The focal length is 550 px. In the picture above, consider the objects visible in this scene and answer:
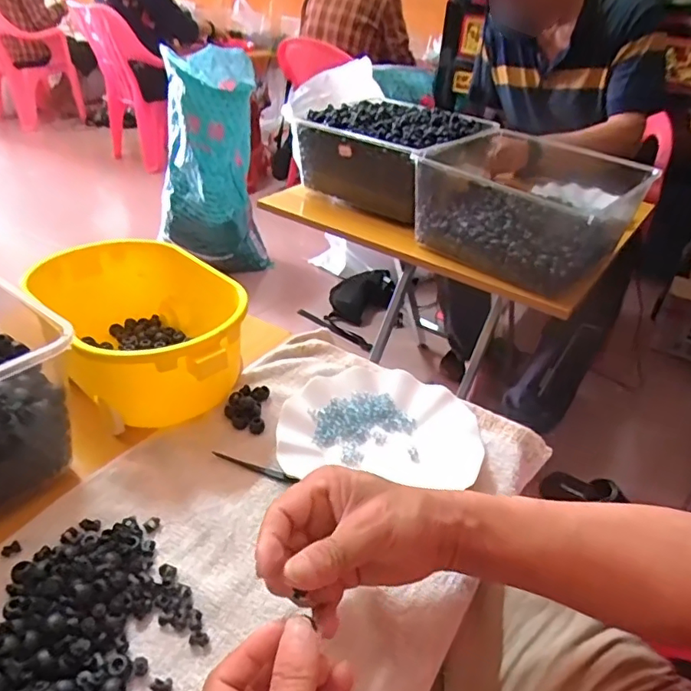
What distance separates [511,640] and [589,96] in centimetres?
124.7

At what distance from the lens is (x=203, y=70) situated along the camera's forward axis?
1642mm

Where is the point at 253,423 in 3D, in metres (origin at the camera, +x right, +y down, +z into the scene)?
(-0.086, 0.073, 0.522)

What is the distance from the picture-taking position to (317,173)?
1.05 m

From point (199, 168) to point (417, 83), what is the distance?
0.74 meters

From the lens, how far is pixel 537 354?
1.51 metres

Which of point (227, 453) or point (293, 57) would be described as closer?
point (227, 453)

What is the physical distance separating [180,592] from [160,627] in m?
0.03

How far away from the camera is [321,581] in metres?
0.31

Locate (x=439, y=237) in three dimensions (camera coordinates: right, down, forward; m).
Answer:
(0.149, -0.172, 0.878)

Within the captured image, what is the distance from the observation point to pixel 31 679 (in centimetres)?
32.2

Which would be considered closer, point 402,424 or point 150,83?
point 402,424

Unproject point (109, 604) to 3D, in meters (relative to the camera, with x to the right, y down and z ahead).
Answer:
(-0.158, 0.174, 0.371)

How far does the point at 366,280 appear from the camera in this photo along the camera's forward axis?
64.22 inches

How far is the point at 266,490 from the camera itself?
1.551ft

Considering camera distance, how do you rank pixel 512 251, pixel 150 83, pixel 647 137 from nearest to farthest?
pixel 512 251, pixel 647 137, pixel 150 83

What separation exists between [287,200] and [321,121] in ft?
0.51

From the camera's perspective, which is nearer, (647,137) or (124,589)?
(124,589)

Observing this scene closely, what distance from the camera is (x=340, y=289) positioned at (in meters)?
1.61

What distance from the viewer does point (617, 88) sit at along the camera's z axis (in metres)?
1.42

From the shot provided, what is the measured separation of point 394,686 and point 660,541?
7.64 inches

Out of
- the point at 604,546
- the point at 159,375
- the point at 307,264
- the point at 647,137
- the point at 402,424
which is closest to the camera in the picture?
the point at 604,546

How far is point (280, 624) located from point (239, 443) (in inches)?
9.10
